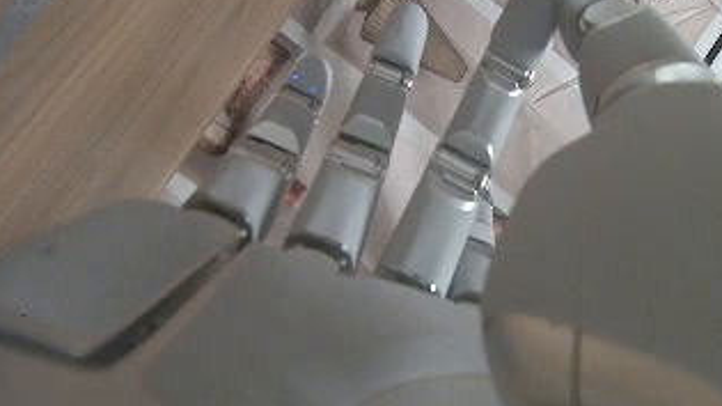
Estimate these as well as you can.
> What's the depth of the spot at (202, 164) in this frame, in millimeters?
570 mm or so.
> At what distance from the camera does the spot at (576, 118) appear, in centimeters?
Roughly 52.0 cm.
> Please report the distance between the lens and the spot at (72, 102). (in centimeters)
The depth is 36.2 cm.
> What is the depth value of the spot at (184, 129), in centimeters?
Approximately 50.4 cm.
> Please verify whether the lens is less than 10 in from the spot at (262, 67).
No
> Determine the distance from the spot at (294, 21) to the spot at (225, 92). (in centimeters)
My estimate is 10.4 cm.
